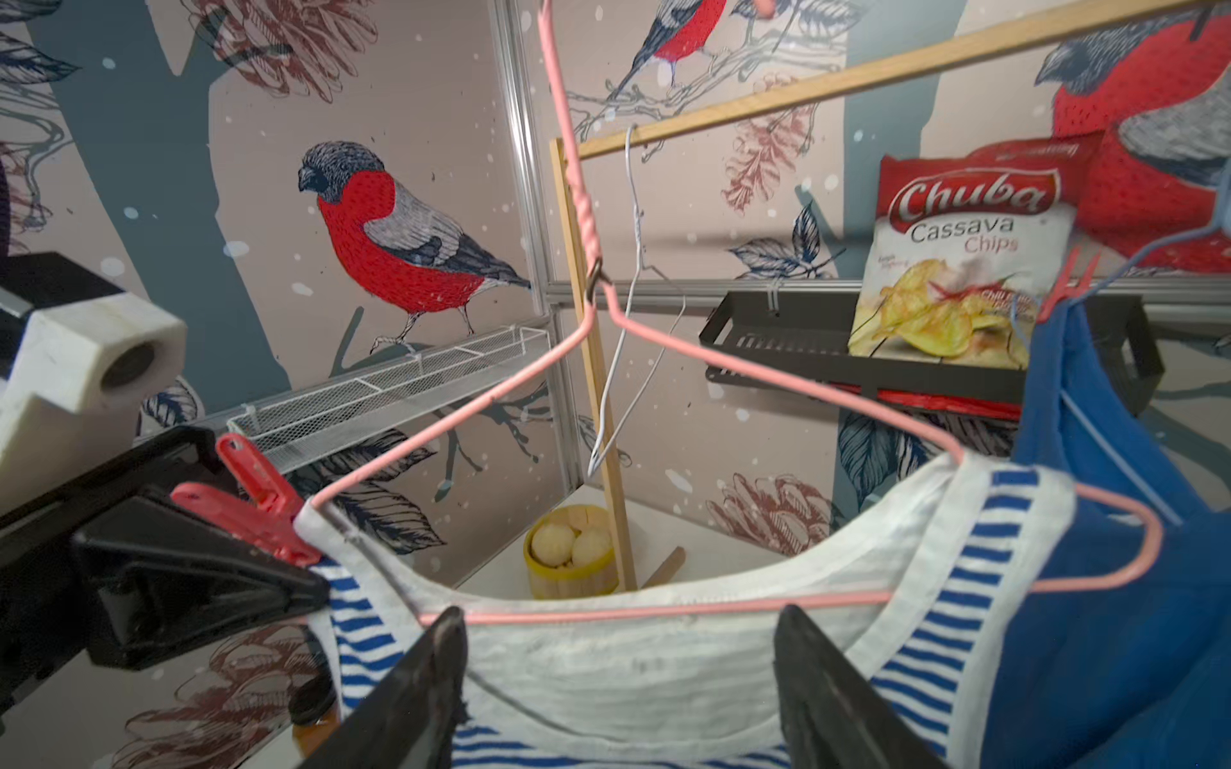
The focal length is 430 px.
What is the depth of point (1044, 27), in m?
0.219
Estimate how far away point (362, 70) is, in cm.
59.9
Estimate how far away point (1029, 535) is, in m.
0.154
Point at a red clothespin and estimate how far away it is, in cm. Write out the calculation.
Location: (263, 521)
Edges: (239, 538), (276, 470)
Span in pixels = sqrt((276 - 239)**2 + (538 - 470)**2) = 77 px
Real span ~ 3.1 cm
Distance = focal length * real span / span in pixels = 430 * 3.1 / 77 = 17.3 cm
